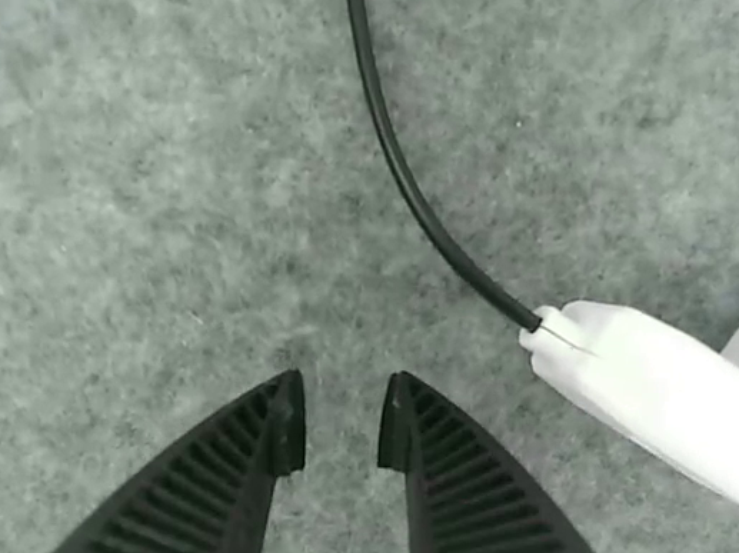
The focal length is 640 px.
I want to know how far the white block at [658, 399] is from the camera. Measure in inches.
4.8 in.
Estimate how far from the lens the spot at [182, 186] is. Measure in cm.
13.9 cm.
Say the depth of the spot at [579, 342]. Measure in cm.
12.5 cm.
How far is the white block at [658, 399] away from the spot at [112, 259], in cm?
11.3 cm.
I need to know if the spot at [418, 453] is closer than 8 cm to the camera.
No.
